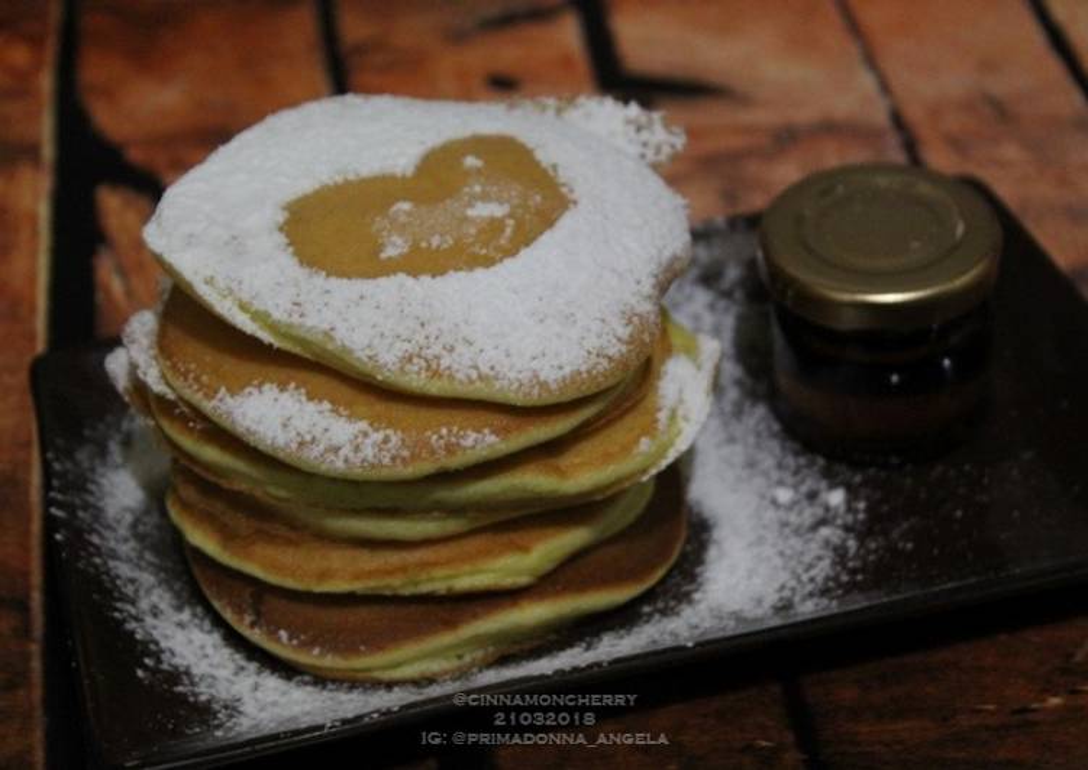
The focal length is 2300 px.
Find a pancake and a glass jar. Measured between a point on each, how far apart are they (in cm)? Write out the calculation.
Pancake: at (490, 482), depth ≈ 39.3 cm
Glass jar: at (881, 309), depth ≈ 42.7 cm
Offset in the image plane ≈ 7.8 cm
Depth offset = 42.7 - 39.3 = 3.4 cm
Total distance = sqrt(offset in the image plane^2 + depth offset^2) = sqrt(7.8^2 + 3.4^2) = 8.5 cm
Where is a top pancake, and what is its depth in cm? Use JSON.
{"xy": [436, 243], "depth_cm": 40.2}
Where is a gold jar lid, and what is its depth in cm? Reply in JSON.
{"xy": [878, 248], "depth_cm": 44.0}
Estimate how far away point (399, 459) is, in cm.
38.4
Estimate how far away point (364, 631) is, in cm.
40.5
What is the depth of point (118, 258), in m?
0.526
